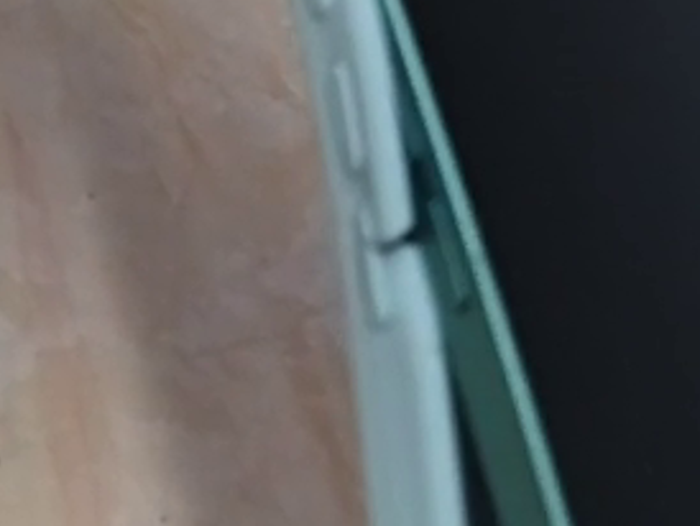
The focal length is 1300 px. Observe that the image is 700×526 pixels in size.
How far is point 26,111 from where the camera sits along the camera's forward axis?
33.4 centimetres

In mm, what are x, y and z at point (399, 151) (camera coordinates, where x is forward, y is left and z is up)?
(123, -5, 10)

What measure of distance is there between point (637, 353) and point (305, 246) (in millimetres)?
260

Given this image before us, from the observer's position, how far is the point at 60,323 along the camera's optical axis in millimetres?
303

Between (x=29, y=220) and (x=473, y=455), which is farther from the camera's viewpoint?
(x=29, y=220)

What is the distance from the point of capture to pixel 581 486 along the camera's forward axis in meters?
0.119

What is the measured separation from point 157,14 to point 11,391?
159 mm

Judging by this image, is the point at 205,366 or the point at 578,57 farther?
the point at 205,366

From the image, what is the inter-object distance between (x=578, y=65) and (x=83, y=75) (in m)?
0.242

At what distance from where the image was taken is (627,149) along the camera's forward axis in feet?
0.457

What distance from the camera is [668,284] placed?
5.36 inches

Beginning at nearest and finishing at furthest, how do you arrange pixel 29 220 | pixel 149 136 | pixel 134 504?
1. pixel 134 504
2. pixel 29 220
3. pixel 149 136

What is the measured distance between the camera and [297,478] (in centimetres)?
33.1

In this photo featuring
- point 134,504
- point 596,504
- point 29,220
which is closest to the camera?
point 596,504

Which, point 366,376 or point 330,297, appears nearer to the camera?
point 366,376

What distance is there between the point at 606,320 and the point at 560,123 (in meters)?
0.021

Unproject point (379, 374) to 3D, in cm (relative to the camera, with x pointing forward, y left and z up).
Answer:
(12.6, -0.3, -1.1)

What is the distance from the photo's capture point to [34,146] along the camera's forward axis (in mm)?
328

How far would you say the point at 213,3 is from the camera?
424mm

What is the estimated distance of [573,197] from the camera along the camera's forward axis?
13.1cm

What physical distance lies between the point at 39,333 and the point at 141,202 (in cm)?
6.1

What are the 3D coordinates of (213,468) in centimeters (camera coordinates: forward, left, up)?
(31.3, 3.3, -5.0)

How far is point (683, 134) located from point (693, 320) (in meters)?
0.023
